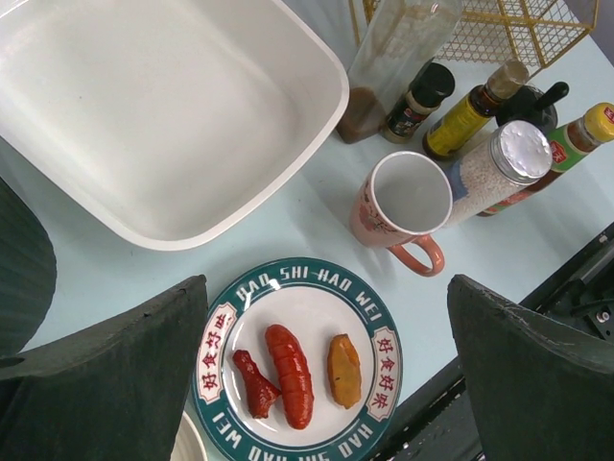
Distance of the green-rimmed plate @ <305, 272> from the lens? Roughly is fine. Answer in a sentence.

From the lens, the green-rimmed plate @ <305, 272> is about 16 inches away.

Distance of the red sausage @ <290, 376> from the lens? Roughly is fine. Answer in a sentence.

From the lens, the red sausage @ <290, 376> is about 15 inches away.

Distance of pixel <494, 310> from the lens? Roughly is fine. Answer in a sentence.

From the lens, pixel <494, 310> is about 4 inches away.

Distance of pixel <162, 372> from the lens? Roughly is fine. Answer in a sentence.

From the lens, pixel <162, 372> is about 4 inches away.

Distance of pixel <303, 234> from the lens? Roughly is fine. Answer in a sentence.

From the lens, pixel <303, 234> is about 18 inches away.

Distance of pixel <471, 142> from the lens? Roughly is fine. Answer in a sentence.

From the lens, pixel <471, 142> is about 19 inches away.

